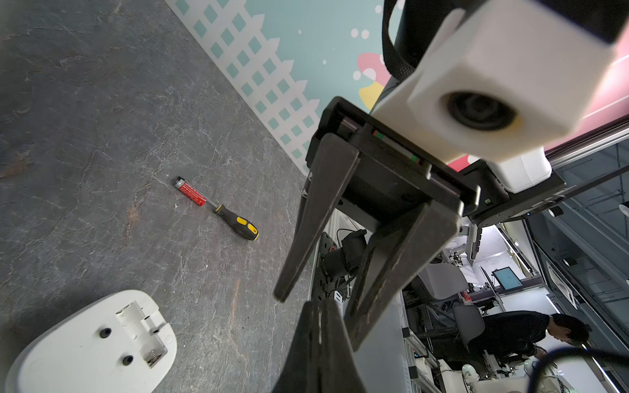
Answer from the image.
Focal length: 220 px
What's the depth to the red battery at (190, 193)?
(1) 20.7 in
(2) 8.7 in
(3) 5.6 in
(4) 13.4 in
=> 4
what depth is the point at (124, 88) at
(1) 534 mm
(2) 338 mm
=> 2
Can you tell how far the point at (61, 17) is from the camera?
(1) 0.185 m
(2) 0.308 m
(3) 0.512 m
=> 2
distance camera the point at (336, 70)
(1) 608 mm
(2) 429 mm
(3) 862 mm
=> 1
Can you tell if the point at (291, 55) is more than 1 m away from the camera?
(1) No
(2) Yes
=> 1
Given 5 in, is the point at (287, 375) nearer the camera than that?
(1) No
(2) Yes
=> 2
